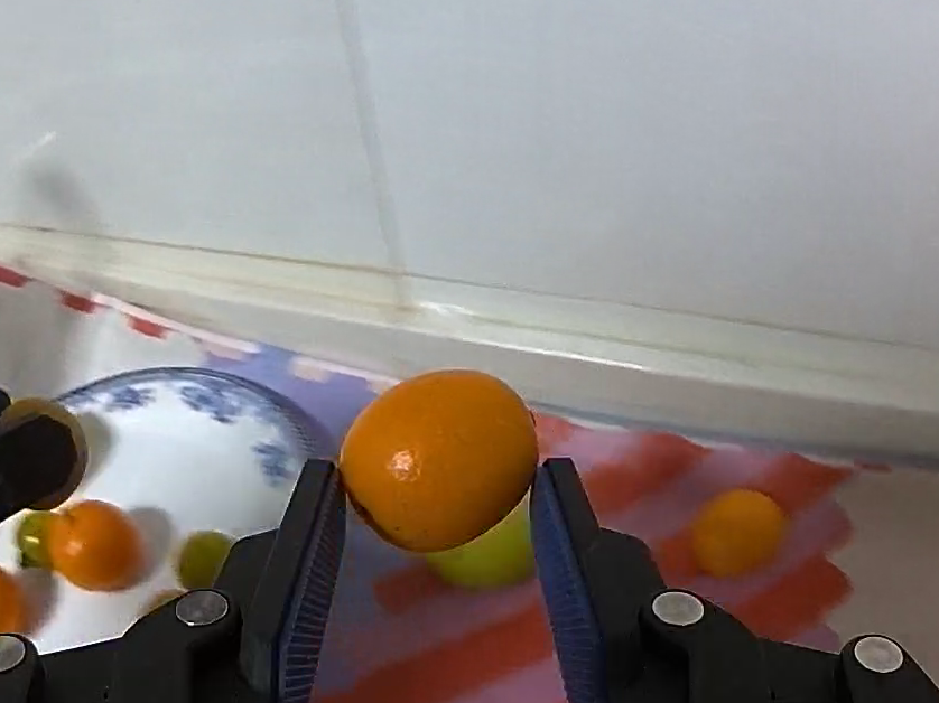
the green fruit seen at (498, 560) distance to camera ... 22.8 cm
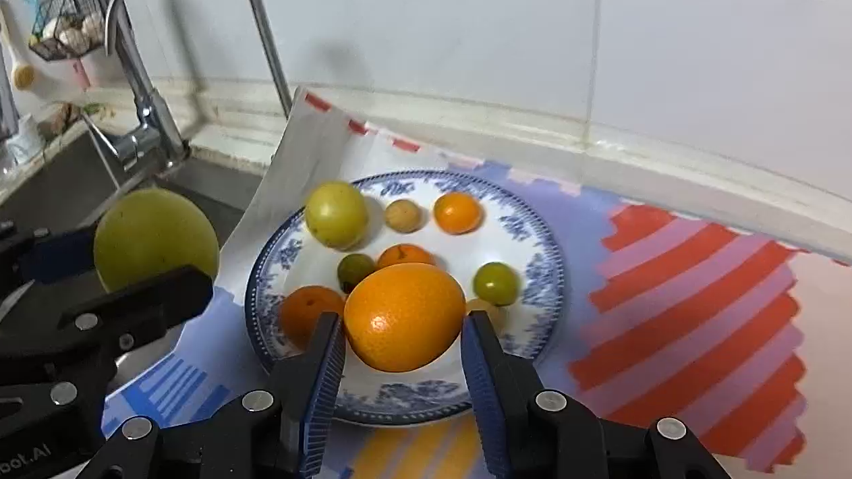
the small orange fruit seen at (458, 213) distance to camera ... 29.9 cm
